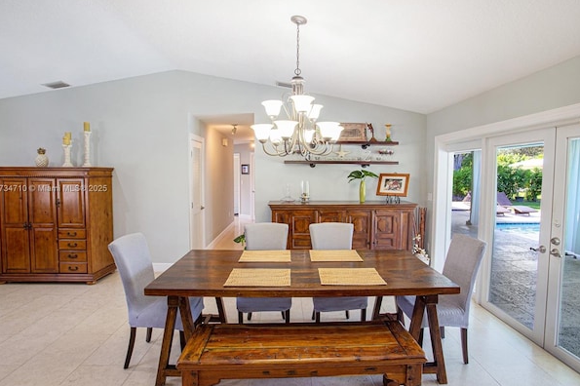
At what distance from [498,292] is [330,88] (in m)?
3.05

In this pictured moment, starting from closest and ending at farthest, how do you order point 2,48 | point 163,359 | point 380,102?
1. point 163,359
2. point 2,48
3. point 380,102

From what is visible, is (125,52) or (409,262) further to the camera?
(125,52)

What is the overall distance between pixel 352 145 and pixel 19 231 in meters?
4.57

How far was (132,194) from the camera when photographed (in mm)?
4643

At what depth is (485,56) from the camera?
2.46 meters

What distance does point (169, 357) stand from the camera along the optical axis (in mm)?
2331

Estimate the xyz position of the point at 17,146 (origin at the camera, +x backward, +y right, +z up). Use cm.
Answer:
(-460, -392, 67)

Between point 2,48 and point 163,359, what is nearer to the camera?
point 163,359

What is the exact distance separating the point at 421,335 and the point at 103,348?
2.57 meters

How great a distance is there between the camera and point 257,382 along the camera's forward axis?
225 centimetres

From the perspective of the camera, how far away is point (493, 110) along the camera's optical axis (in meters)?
3.03

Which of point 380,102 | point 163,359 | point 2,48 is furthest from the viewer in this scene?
point 380,102

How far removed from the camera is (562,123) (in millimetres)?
2380

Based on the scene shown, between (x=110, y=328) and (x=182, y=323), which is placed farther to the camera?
(x=110, y=328)

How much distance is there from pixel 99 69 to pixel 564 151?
499 cm

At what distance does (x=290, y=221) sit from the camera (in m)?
4.14

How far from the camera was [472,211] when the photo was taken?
3.66 m

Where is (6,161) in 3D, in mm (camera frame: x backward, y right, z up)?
(-4600, -4069, 457)

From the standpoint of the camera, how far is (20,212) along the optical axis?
4096mm

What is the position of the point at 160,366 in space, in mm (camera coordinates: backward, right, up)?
(-2190, -884, -1187)

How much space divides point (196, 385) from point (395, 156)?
389 cm

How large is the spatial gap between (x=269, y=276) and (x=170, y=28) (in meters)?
2.52
